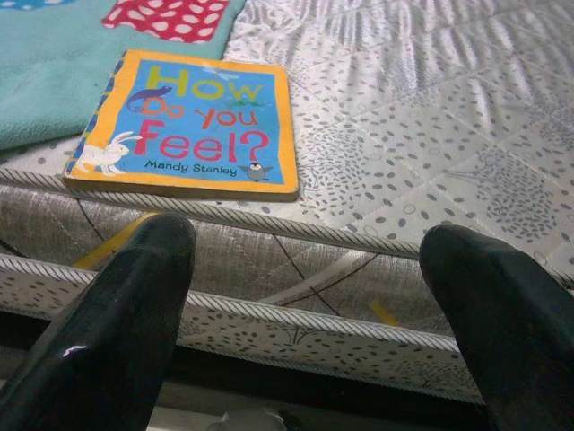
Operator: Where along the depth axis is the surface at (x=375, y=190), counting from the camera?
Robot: 30.1 cm from the camera.
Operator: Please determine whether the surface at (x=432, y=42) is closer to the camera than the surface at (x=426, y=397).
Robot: Nope
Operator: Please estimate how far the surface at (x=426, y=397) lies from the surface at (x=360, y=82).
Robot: Best guess: 36.0 cm.
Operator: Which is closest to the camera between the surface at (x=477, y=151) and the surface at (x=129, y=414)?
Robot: The surface at (x=129, y=414).
